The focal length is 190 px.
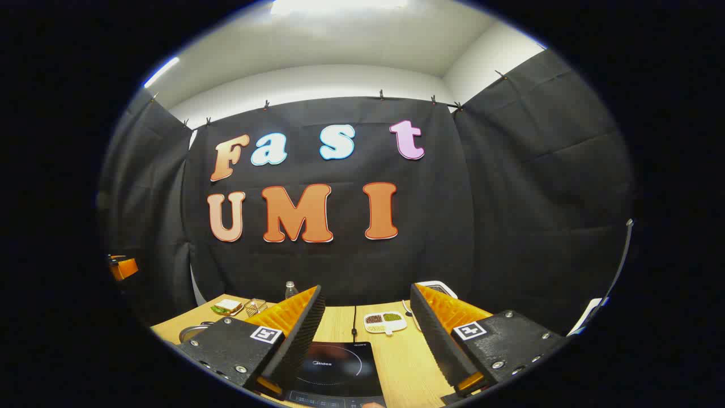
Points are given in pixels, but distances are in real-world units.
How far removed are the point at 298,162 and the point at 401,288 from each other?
0.951 meters

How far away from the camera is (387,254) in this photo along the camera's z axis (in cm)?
89.6

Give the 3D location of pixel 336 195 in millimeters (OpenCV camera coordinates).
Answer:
(-133, -72, 899)

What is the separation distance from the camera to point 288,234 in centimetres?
85.3

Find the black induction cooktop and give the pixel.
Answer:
[337, 368]

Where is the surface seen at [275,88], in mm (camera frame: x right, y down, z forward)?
(-680, -1052, 978)

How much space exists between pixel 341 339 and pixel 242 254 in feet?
2.395

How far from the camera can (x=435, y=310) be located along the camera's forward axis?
0.306ft

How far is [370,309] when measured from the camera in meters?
0.714

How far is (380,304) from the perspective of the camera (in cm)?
76.0

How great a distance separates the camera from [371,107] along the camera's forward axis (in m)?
0.982

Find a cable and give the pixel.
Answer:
(353, 328)

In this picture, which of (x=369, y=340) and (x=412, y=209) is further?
(x=412, y=209)

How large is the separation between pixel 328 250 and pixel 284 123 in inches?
34.97

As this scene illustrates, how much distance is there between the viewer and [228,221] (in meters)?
0.829

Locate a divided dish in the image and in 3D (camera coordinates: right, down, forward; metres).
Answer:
(385, 321), at (0.087, 0.506, 0.580)

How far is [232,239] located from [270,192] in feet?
1.309

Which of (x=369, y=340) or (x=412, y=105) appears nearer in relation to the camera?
(x=369, y=340)

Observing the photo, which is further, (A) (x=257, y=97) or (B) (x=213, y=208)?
(A) (x=257, y=97)

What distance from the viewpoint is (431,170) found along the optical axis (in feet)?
3.175
